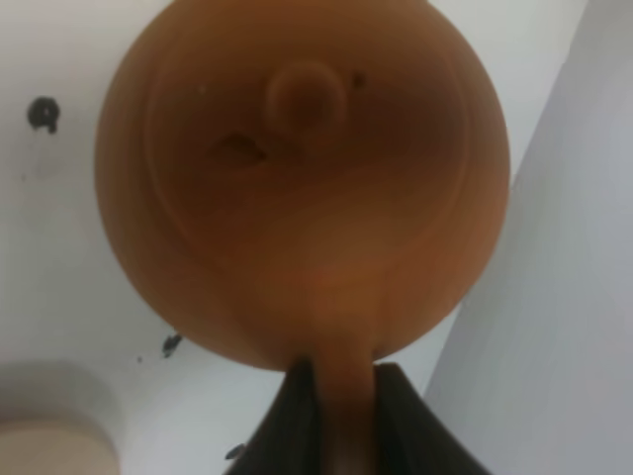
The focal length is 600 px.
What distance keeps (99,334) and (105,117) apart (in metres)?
0.080

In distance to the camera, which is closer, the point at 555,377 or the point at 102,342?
the point at 102,342

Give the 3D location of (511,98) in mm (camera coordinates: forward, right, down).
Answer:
(376, 120, -87)

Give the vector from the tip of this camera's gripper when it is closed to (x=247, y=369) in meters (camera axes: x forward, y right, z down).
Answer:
(0.166, -0.036, 0.032)

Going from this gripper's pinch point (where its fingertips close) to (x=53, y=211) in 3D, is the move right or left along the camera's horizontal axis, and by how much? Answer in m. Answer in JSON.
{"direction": "left", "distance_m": 0.082}

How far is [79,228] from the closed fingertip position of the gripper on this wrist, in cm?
11.1

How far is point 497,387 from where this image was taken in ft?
1.548

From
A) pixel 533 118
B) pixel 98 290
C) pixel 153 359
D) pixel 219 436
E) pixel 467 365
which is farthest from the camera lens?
pixel 467 365

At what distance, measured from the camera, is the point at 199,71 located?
0.165m

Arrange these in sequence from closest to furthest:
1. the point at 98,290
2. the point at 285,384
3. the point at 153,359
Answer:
the point at 285,384 < the point at 98,290 < the point at 153,359

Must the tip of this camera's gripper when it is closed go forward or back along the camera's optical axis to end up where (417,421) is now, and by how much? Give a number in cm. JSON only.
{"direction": "back", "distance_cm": 2.8}

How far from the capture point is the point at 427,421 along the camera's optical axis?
9.3 cm

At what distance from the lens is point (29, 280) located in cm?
18.7

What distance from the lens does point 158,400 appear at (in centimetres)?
24.8

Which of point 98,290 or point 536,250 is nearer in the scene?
point 98,290

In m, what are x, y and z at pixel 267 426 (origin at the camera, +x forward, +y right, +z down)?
(0.093, -0.008, 0.029)

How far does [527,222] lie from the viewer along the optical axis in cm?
45.7

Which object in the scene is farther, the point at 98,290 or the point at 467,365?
the point at 467,365

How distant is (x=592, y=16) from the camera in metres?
0.436

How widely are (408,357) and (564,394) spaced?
0.398 ft

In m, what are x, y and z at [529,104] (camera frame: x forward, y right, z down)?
(0.397, 0.138, -0.088)

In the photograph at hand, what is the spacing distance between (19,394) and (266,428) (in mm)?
141

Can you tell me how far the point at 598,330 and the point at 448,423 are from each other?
0.474 feet

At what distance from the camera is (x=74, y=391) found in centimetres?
21.5

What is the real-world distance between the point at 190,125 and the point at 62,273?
2.78 inches

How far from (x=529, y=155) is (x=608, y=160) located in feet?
0.181

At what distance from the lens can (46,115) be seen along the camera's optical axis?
17.1 cm
